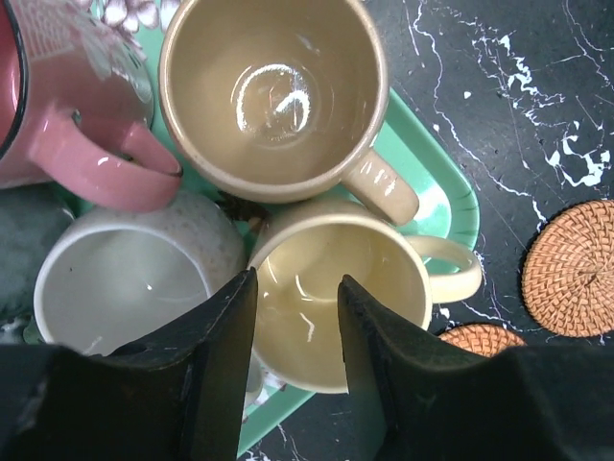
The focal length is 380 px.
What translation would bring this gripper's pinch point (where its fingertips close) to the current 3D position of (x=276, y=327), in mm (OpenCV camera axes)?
(-9, 26, 31)

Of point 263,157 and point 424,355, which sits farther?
point 263,157

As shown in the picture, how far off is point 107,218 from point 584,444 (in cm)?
16.2

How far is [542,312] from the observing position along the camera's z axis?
10.35 inches

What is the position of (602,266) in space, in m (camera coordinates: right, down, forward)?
(0.208, 0.023, 0.256)

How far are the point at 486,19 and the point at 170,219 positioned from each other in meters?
0.217

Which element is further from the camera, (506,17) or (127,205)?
(506,17)

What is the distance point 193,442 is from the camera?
70 mm

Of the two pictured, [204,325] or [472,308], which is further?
[472,308]

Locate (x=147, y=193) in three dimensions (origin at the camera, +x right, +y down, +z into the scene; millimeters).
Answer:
(-56, -14, 137)

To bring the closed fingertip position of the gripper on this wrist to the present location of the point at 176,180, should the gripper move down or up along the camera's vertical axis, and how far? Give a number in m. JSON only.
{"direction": "up", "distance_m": 0.040}

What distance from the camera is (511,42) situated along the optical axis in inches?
8.92

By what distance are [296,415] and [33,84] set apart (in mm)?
262

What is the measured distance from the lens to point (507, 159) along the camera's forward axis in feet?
0.798

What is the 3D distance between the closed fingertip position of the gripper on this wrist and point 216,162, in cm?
5.6

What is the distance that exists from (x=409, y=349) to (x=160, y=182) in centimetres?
10.7

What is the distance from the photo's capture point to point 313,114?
0.692 feet

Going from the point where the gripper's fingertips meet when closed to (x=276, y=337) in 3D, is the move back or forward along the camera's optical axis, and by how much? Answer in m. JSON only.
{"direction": "forward", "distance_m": 0.026}

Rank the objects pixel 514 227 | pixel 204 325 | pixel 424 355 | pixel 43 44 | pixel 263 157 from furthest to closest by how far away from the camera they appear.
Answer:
pixel 514 227
pixel 263 157
pixel 43 44
pixel 204 325
pixel 424 355

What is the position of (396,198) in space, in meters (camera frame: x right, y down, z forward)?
(0.043, -0.015, 0.168)

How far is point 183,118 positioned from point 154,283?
0.452ft

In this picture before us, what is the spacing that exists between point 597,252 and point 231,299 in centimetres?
26.6

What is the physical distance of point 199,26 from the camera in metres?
0.146

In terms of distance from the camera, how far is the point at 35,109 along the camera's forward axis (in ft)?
0.378

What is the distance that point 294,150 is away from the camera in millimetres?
208

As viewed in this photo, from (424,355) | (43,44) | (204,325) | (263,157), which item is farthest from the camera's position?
(263,157)

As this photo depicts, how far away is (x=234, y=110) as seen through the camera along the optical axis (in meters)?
0.211
